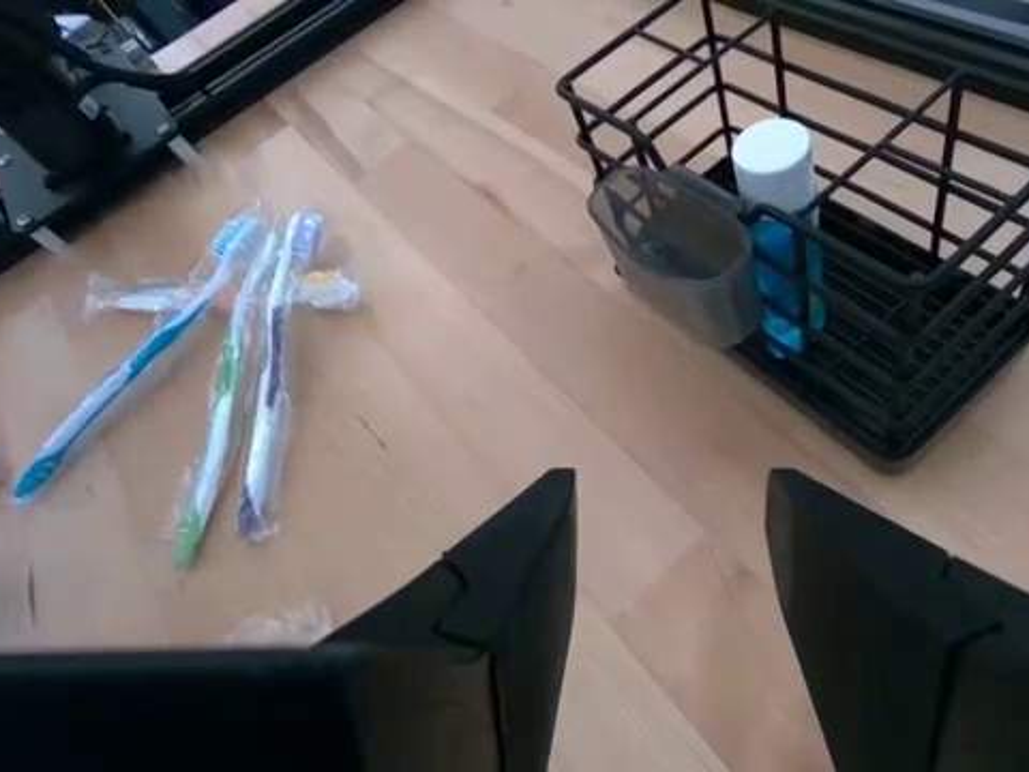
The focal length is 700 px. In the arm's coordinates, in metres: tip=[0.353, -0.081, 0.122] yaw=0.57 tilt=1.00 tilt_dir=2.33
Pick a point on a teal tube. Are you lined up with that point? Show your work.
Teal tube: pixel (781, 236)
Going straight down, the gripper lands at: (771, 678)
Error right in the picture ≈ 0.025 m
Error up in the picture ≈ 0.104 m
Picture right, in the arm's axes = (cos(yaw), sin(yaw)) = (cos(0.57), sin(0.57)) = (0.842, 0.540)
Picture up, in the arm's axes = (-sin(yaw), cos(yaw)) = (-0.540, 0.842)
Move = error right × picture right + error up × picture up = 0.025 × (0.842, 0.540) + 0.104 × (-0.540, 0.842) = (-0.035, 0.101) m
Target = tip + move = (0.353, -0.081) + (-0.035, 0.101) = (0.318, 0.020) m
Distance to move = √((-0.035)² + 0.101²) = 0.107 m
Lined up (within 0.02 m)? 0.107 ≥ 0.02, so no
